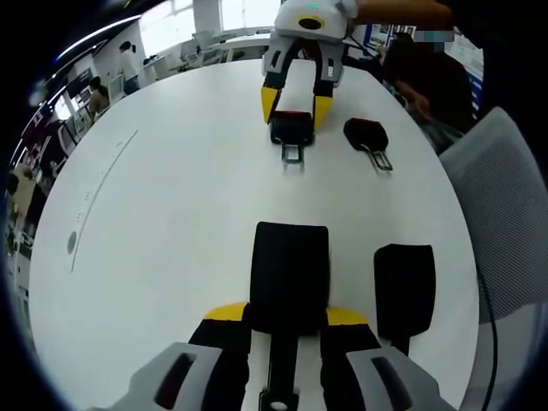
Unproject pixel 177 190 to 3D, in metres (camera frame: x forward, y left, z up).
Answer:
(0.173, 0.112, 0.028)

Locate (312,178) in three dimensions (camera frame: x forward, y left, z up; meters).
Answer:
(0.182, -0.032, 0.039)

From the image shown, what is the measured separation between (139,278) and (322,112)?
0.275 meters

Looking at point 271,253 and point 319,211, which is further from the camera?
point 319,211

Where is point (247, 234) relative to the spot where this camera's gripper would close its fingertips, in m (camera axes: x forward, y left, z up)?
(0.038, 0.032, 0.043)

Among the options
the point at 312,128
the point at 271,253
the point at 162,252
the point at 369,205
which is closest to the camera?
the point at 271,253

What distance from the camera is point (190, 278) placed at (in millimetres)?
134

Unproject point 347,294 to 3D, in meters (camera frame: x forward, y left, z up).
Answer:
(0.132, -0.055, -0.064)

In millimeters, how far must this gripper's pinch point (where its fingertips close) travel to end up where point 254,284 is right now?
29

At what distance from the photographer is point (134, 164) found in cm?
19.4

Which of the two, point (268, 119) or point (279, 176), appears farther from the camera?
point (268, 119)

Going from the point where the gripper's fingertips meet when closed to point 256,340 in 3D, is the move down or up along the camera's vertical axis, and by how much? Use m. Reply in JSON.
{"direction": "down", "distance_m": 0.036}

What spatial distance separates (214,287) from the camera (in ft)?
0.435

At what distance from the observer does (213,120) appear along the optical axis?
0.760 feet

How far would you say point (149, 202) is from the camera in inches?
6.53

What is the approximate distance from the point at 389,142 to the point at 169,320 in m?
0.342

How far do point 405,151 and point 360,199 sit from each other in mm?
139

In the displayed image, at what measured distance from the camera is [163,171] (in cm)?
18.5

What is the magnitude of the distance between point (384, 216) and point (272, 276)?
5.21 inches

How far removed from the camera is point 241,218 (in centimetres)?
16.0

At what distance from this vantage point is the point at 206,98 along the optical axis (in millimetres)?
275

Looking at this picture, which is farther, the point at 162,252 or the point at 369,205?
the point at 369,205

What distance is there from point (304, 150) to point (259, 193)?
79mm

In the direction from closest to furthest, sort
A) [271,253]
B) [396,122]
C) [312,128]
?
[271,253] < [312,128] < [396,122]

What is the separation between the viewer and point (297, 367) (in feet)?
0.342

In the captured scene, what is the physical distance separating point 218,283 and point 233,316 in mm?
55

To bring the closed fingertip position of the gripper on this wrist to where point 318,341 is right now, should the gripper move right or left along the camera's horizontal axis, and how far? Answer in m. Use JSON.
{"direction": "right", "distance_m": 0.025}
